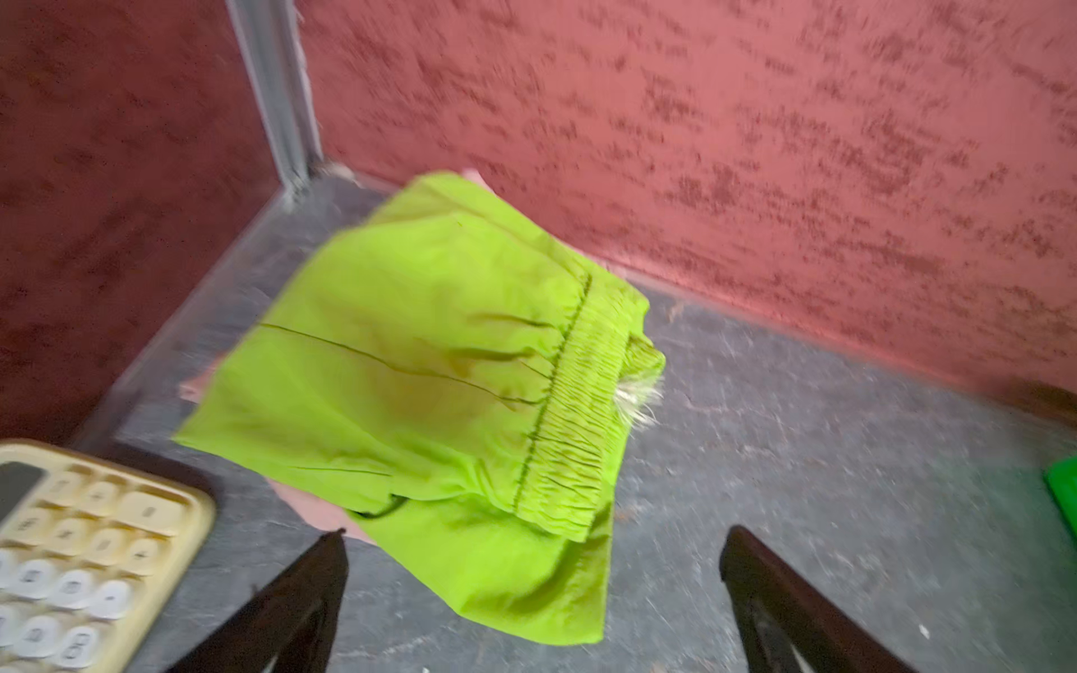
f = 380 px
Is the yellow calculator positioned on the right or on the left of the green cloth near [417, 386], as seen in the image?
Left

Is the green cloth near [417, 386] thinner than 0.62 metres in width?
Yep

